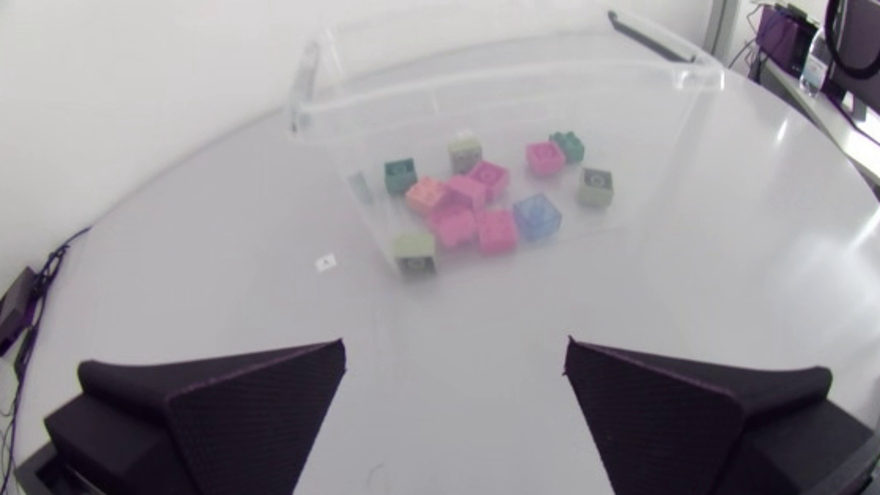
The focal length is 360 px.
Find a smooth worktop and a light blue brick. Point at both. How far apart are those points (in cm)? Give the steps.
Smooth worktop: at (674, 268), depth ≈ 28.0 cm
Light blue brick: at (536, 218), depth ≈ 26.4 cm
Gap in the image plane ≈ 14.3 cm
Depth gap = 28.0 − 26.4 = 1.6 cm
Total distance = √(gap in the image plane² + depth gap²) = √(14.3² + 1.6²) = 14.4 cm
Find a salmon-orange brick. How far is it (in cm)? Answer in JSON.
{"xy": [425, 196], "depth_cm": 21.4}
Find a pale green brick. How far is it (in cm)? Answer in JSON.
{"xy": [417, 254], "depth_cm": 26.8}
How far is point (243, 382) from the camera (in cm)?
5.6
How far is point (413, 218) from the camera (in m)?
0.23
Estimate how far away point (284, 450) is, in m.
0.07
